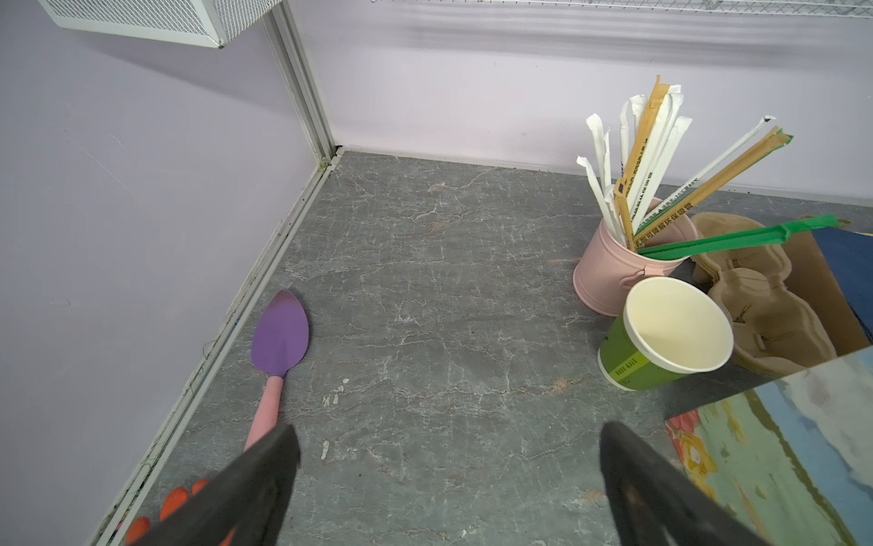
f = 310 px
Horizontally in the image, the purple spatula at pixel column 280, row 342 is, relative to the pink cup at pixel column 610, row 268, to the left.
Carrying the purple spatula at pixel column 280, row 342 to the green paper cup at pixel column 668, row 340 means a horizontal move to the right in the frame.
